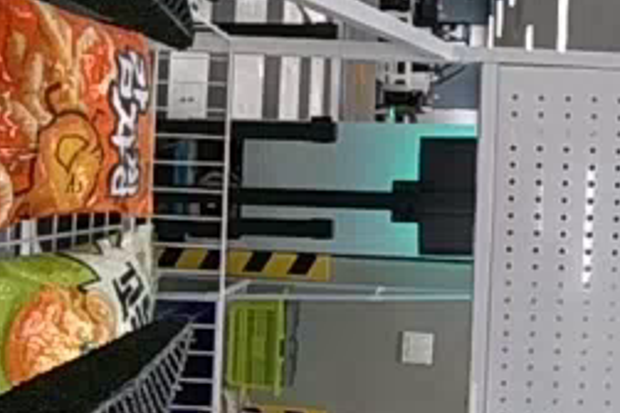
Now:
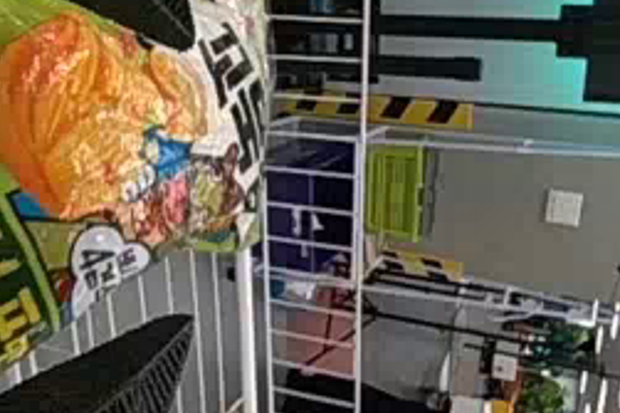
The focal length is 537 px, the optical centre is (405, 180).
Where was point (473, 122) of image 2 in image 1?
[331, 272]
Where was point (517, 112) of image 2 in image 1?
[371, 261]
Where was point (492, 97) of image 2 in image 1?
[347, 249]
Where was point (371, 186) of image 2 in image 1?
[232, 341]
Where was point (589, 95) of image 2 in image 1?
[423, 250]
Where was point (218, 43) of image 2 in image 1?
[124, 277]
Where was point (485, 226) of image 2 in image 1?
[347, 371]
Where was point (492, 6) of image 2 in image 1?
[344, 169]
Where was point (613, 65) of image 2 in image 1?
[439, 228]
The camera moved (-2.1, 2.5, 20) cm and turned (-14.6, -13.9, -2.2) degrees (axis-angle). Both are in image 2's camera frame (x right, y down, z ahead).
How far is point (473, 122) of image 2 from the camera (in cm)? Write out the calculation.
In image 1: (331, 272)
Lens distortion: small
With the camera's turn undone = (331, 272) rotated by (14.6, 13.9, 2.2) degrees = (462, 133)
Parallax in x = 462 - 473 = -11 px
Pixels from centre = 462 - 405 = 57 px
Depth = (focal length * move right - pixels from centre * move ahead) / parallax = (537 * (-2.1) - 57 * 20) / (-11) = (-1127.7 - 1140) / (-11) = -2267.7 / (-11) = 206.2 cm
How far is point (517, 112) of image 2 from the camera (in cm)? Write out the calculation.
In image 1: (371, 261)
Lens distortion: small
With the camera's turn undone = (371, 261) rotated by (14.6, 13.9, 2.2) degrees = (502, 124)
Parallax in x = 502 - 517 = -15 px
Pixels from centre = 502 - 405 = 97 px
Depth = (focal length * move right - pixels from centre * move ahead) / parallax = (537 * (-2.1) - 97 * 20) / (-15) = (-1127.7 - 1940) / (-15) = -3067.7 / (-15) = 204.5 cm
